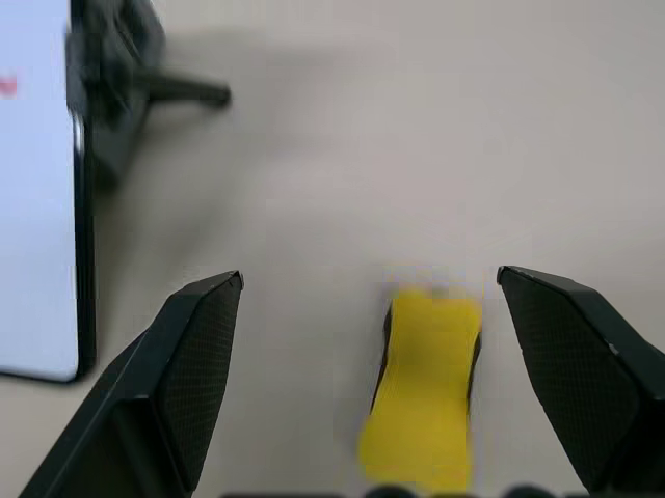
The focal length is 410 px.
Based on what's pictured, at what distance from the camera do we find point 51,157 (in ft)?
0.51

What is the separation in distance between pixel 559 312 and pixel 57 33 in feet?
0.60

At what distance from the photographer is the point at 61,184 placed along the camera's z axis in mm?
157

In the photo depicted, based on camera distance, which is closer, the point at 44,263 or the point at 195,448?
the point at 195,448

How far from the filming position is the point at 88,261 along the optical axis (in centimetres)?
16.2

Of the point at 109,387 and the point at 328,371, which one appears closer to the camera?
the point at 109,387

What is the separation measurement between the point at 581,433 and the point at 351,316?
112 mm

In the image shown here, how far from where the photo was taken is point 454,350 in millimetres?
152

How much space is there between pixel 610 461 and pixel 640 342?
0.76 inches

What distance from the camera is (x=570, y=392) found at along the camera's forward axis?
0.07 m

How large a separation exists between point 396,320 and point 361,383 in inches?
1.18

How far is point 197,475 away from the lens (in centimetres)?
7.1

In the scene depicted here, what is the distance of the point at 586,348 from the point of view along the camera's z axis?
2.73 inches

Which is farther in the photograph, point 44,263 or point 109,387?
point 44,263

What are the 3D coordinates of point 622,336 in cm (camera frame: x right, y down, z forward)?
(4.8, 1.4, 6.6)

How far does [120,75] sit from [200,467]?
0.14m

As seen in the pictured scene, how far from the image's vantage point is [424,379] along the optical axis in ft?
0.49

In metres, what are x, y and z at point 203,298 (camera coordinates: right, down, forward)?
(-0.023, 0.009, 0.077)

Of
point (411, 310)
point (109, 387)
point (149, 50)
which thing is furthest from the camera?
point (149, 50)

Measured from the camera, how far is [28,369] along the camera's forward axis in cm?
17.2

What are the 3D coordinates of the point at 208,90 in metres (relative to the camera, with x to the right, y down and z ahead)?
(-0.059, -0.079, 0.204)

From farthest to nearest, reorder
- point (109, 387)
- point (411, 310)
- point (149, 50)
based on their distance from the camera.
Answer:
point (149, 50), point (411, 310), point (109, 387)
